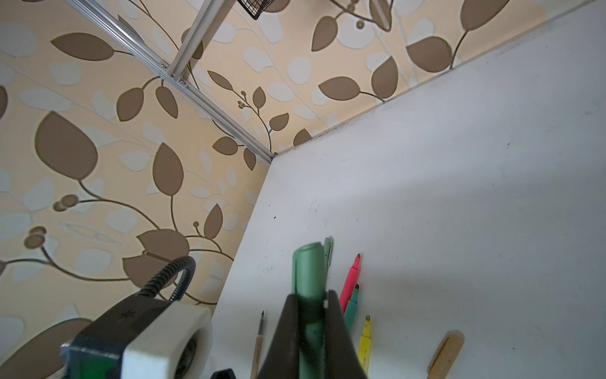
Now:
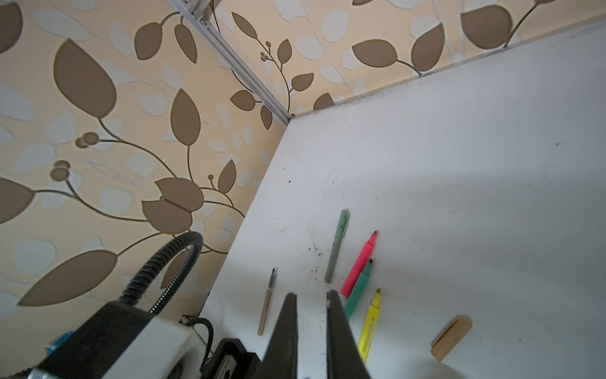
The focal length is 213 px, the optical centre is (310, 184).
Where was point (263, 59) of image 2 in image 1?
[241, 106]
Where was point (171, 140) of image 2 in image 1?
[153, 192]
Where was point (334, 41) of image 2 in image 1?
[301, 83]
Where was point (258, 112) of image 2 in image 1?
[241, 155]
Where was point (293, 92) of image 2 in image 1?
[272, 132]
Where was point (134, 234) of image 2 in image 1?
[113, 295]
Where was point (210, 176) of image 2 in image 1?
[195, 223]
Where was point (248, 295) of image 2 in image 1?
[238, 347]
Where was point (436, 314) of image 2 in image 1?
[427, 335]
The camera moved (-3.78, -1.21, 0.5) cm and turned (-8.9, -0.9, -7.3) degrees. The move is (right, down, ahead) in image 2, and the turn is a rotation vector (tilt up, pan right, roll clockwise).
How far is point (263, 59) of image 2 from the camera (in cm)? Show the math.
Same point in image 1: (241, 106)
Lens distortion: small, but non-square pixels can throw off triangulation
Depth by eye ≈ 68.7 cm
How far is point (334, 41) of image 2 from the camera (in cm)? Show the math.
Same point in image 1: (301, 83)
Lens distortion: small, but non-square pixels can throw off triangulation
Depth by eye ≈ 55.5 cm
